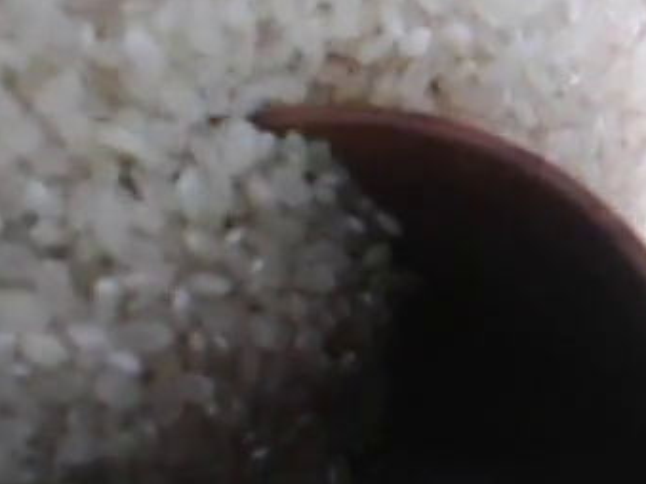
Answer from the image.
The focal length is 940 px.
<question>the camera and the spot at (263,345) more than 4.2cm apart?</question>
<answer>yes</answer>
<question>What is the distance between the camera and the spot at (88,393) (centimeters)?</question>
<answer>roughly 9.1cm</answer>
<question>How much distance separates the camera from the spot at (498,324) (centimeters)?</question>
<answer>roughly 11.1cm</answer>
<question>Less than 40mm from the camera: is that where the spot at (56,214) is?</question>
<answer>no</answer>
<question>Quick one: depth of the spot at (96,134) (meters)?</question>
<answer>roughly 0.091m</answer>
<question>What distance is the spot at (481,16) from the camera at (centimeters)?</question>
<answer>roughly 11.0cm</answer>
